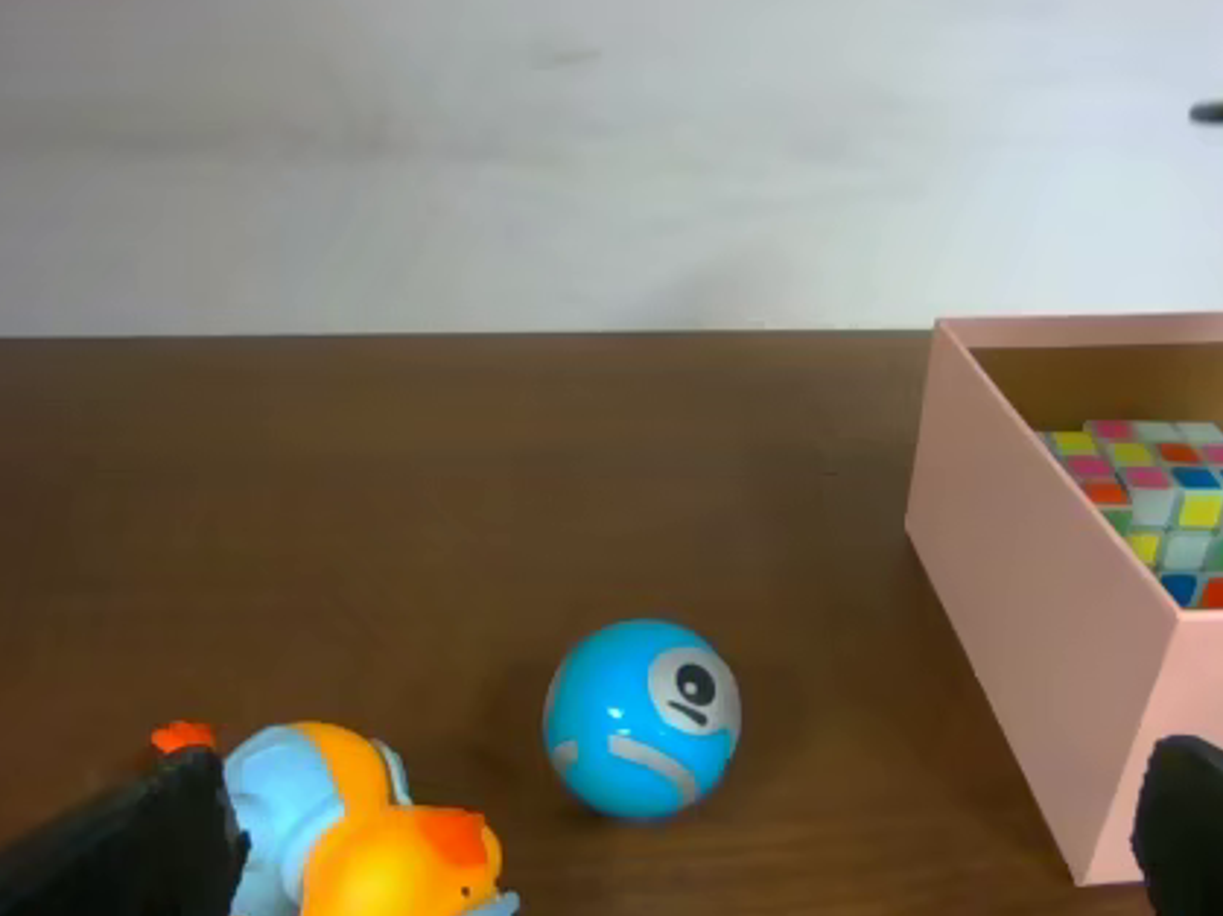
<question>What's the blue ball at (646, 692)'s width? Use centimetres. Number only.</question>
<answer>6</answer>
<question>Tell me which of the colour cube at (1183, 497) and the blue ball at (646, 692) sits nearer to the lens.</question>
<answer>blue ball</answer>
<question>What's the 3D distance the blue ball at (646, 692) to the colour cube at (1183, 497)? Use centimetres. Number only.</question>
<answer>22</answer>
